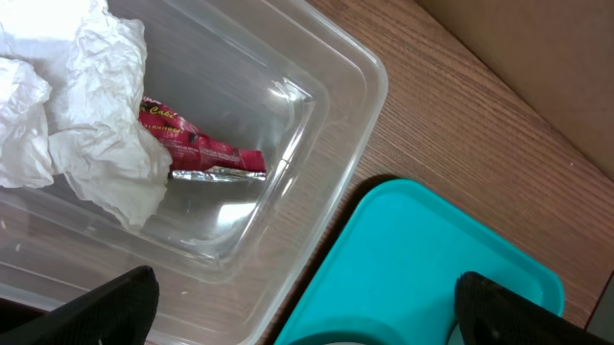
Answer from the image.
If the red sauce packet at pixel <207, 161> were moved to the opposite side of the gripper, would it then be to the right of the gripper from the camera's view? Yes
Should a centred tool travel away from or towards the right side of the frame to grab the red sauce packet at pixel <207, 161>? Away from
